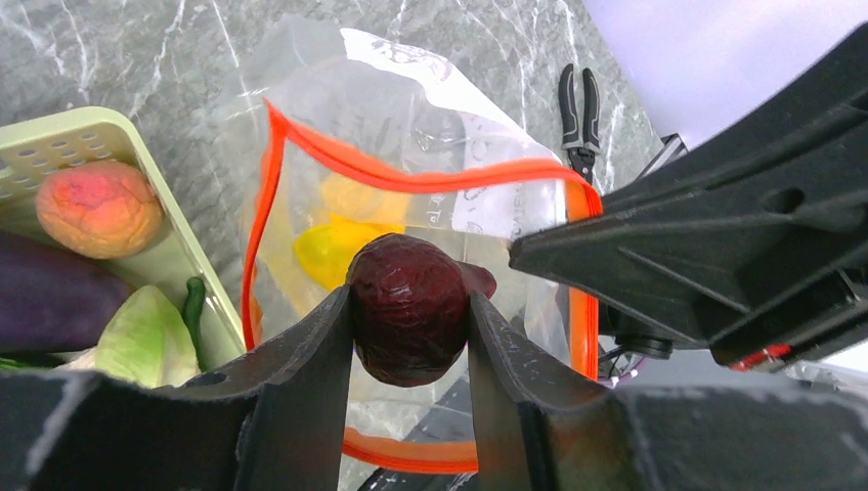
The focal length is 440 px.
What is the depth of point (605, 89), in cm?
54.8
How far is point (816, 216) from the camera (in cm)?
11.7
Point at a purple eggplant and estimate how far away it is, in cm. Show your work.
Location: (64, 296)
Endpoints: (66, 250), (66, 350)
Size in pixels = 350 − 250 = 100 px
Real size ≈ 6.0 cm
Depth = focal length × real size ÷ size in pixels = 440 × 6.0 ÷ 100 = 26.4 cm
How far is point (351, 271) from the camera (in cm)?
14.4
